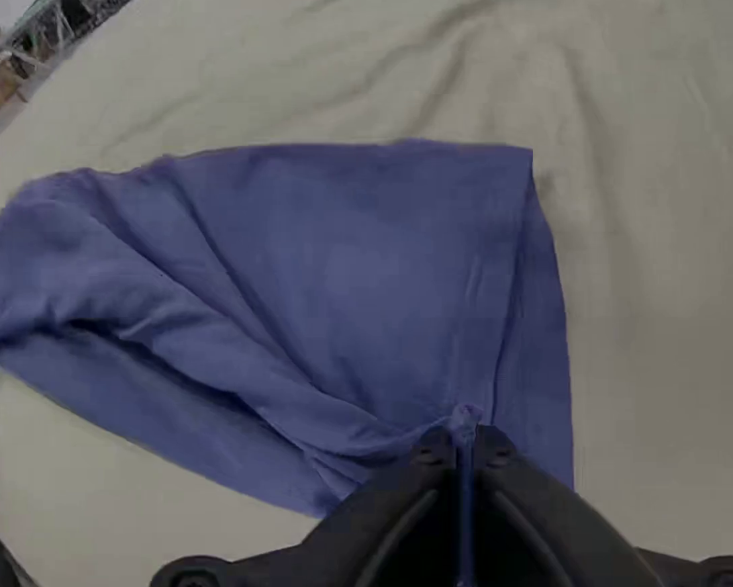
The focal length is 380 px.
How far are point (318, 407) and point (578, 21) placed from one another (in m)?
0.323

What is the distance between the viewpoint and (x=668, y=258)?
122 mm

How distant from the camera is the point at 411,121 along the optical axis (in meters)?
0.196

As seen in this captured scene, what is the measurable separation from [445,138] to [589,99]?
9.0 centimetres

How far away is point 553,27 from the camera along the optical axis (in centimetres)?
21.8

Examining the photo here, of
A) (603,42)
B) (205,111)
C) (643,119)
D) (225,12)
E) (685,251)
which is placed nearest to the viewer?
(685,251)

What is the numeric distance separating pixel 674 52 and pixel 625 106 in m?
0.109

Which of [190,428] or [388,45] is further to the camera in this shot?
[388,45]

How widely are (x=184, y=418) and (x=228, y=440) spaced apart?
2.1cm

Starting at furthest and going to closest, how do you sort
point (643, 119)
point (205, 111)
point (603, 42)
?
point (205, 111), point (603, 42), point (643, 119)

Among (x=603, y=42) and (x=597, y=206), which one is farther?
(x=603, y=42)

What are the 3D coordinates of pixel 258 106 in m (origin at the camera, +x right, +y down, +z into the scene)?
(-0.082, -0.128, 0.247)

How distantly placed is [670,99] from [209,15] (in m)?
0.579

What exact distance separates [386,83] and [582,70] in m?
0.128

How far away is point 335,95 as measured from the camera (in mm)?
228

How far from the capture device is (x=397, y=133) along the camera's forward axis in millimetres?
193

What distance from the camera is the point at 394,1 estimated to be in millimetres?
292

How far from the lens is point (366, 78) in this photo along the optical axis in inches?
9.00

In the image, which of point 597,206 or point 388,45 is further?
point 388,45

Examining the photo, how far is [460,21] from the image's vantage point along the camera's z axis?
24.6cm

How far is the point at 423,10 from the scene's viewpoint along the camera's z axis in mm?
268

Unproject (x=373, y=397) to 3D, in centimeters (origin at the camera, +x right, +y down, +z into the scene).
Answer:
(0.1, 3.3, 12.0)

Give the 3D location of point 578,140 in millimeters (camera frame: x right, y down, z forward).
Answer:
(104, -78, 160)
